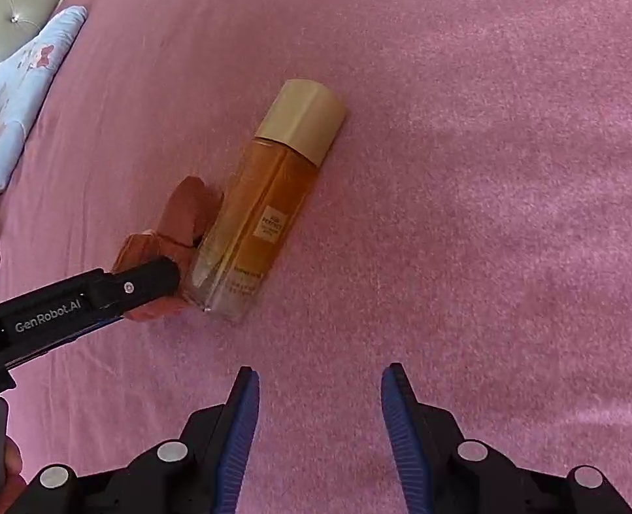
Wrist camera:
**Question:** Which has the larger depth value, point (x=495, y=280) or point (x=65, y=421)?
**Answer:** Point (x=65, y=421)

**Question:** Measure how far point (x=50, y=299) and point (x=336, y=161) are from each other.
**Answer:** 5.5 in

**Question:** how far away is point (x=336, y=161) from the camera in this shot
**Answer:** 7.5 in

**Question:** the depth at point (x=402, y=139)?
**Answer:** 6.8 in

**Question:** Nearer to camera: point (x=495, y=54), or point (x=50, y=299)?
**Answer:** Point (x=50, y=299)

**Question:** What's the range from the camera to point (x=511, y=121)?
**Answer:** 5.8 in

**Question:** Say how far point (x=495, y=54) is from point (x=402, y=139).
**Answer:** 2.5 in

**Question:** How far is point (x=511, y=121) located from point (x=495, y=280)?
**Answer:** 2.7 in

